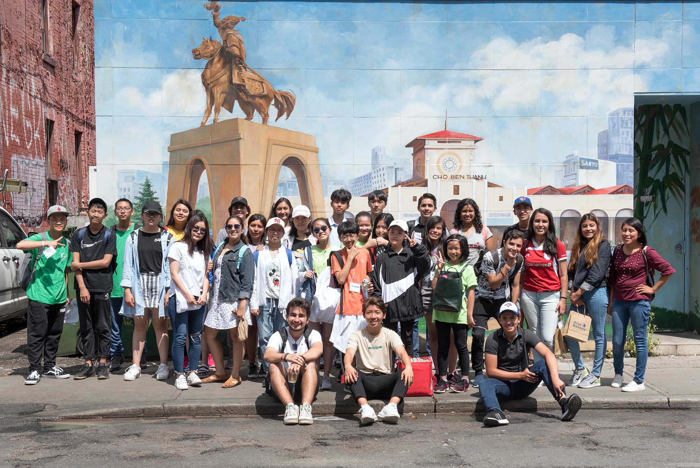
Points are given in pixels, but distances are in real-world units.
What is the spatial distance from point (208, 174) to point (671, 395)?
6.64 meters

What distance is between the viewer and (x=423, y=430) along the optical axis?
17.5 ft

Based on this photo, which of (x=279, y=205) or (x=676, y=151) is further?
(x=676, y=151)

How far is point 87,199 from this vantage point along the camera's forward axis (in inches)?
504

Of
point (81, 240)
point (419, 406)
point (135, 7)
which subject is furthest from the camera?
point (135, 7)

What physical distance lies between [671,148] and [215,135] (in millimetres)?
7238

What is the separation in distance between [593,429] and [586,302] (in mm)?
1810

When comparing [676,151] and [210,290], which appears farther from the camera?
[676,151]

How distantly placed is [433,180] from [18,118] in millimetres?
10835

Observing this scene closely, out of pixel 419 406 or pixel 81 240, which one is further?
pixel 81 240

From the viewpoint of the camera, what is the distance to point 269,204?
891 cm

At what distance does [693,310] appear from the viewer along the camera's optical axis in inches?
371

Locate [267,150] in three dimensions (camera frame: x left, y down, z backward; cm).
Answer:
(122, -123, -885)

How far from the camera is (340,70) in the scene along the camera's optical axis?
29.2 feet

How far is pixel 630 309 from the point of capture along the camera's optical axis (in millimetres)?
6512

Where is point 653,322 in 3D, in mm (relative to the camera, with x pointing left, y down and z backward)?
(-4818, 1399, -9516)

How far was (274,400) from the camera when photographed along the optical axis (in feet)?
19.7

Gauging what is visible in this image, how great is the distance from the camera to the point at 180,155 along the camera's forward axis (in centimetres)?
880

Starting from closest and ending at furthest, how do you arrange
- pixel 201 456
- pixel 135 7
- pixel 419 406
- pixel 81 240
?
pixel 201 456 → pixel 419 406 → pixel 81 240 → pixel 135 7

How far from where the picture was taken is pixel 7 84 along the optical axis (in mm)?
13781

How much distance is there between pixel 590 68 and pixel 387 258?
194 inches

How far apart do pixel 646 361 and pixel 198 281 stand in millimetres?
4971

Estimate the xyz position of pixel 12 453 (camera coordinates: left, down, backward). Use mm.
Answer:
(2615, 1700, -4641)
